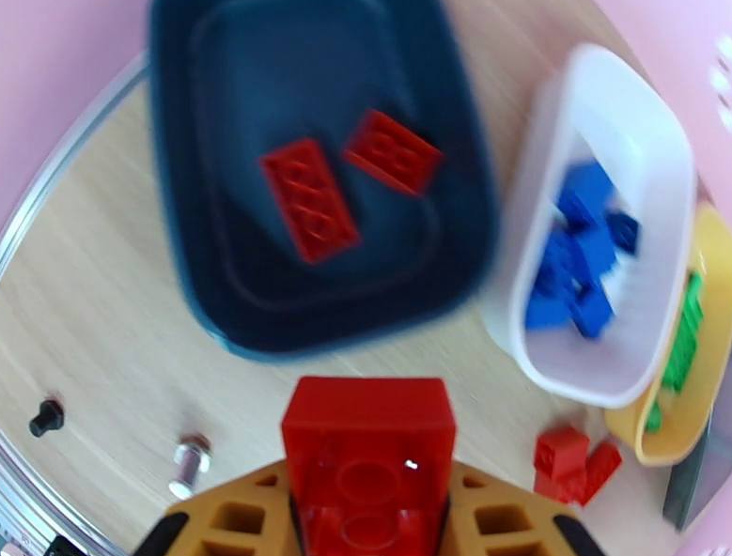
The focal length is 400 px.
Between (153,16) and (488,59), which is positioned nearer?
(153,16)

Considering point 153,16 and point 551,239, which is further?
point 551,239

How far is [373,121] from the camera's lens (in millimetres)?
221

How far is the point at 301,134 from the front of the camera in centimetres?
23.2

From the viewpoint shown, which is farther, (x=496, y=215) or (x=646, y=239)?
(x=646, y=239)

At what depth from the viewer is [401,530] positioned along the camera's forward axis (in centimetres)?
6.2

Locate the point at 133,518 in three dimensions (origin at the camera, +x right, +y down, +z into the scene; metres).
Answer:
(-0.188, 0.193, 0.226)

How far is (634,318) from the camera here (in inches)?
10.47

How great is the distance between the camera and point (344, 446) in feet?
0.202

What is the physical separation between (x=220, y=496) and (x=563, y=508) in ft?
0.232

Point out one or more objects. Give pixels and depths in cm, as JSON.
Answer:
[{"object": "white tray", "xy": [646, 132], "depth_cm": 25.9}, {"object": "red brick", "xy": [368, 442], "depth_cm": 6.1}, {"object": "teal tray", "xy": [318, 318], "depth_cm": 22.5}]

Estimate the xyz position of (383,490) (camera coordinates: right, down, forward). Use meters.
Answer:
(0.003, 0.037, 0.061)

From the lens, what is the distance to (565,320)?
22.8 cm

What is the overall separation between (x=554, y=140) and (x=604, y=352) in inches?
7.28

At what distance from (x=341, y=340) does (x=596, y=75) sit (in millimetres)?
268

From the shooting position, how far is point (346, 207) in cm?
24.2

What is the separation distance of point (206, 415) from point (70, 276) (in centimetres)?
13.5

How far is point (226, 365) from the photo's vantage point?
236mm
